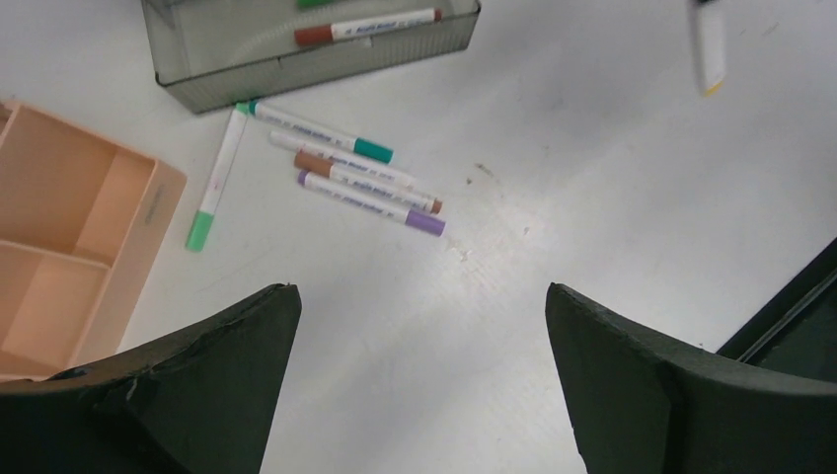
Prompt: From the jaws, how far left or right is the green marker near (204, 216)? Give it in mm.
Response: Left 171 mm.

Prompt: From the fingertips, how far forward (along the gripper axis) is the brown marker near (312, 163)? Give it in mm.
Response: 185 mm.

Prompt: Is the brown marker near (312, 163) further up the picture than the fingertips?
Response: Yes.

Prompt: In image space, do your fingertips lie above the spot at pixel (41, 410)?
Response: Yes.

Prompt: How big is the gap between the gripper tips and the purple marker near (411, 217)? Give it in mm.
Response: 195 mm.

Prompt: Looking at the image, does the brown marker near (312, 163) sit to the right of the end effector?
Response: No.

